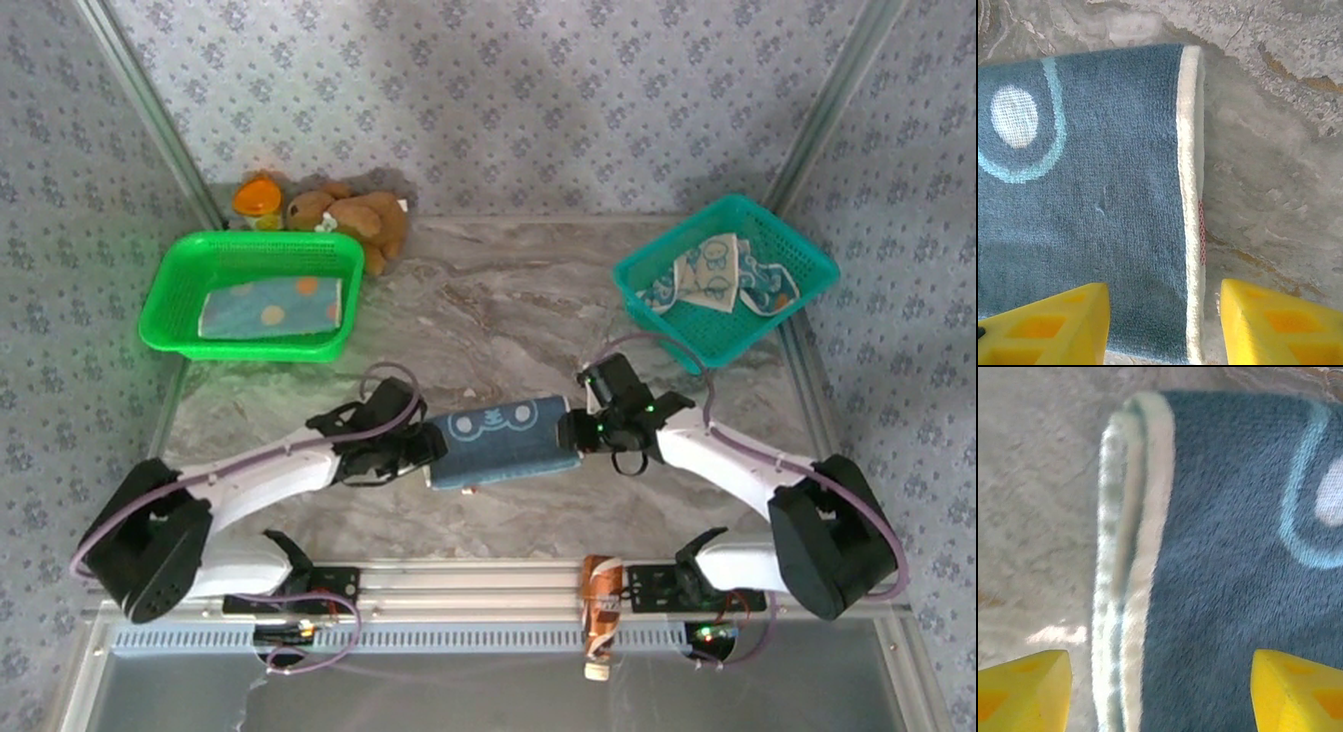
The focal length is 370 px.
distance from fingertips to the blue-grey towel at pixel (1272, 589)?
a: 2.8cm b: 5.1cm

b

